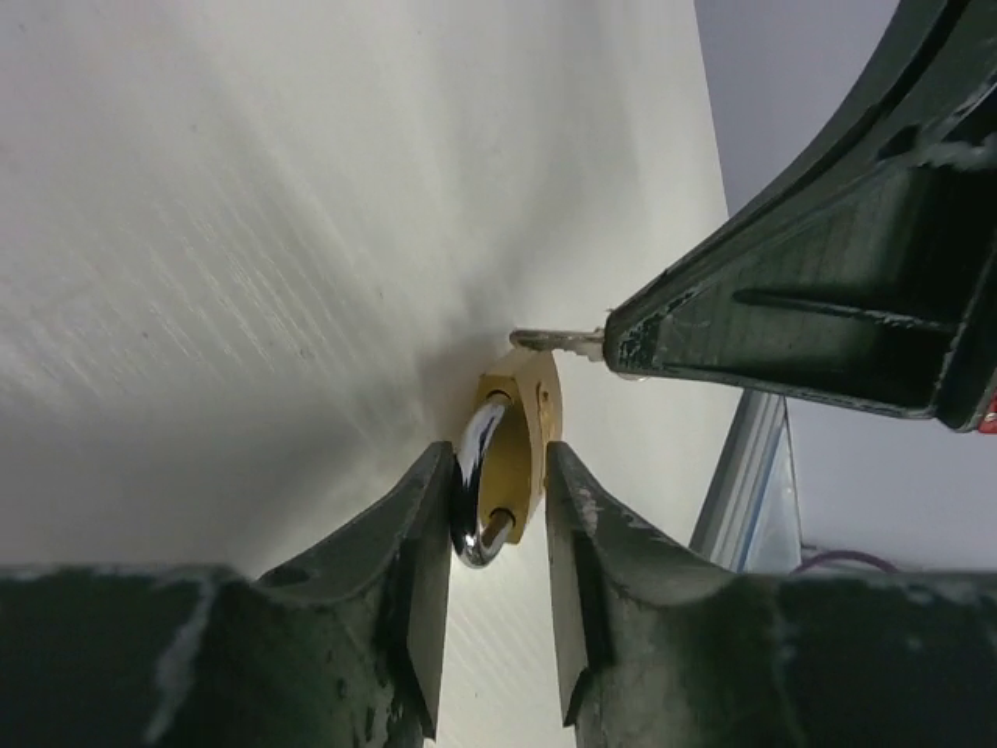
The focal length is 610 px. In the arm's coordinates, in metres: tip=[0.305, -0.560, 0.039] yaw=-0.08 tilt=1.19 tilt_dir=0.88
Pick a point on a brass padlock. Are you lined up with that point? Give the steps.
Brass padlock: pixel (514, 424)
Spot straight below the gripper: (440, 445)
Gap right in the image ≈ 0.008 m
Gap up in the image ≈ 0.006 m
Image right, in the arm's axes = (cos(yaw), sin(yaw)) = (cos(-0.08), sin(-0.08)) = (0.997, -0.080)
Image up, in the arm's axes = (-sin(yaw), cos(yaw)) = (0.080, 0.997)
Move = gap right × image right + gap up × image up = 0.008 × (0.997, -0.080) + 0.006 × (0.080, 0.997) = (0.008, 0.005) m
New position = tip + move = (0.305, -0.560) + (0.008, 0.005) = (0.313, -0.555) m
Distance to move = √(0.008² + 0.005²) = 0.009 m
Lined up (within 0.02 m)? 0.009 < 0.02, so yes
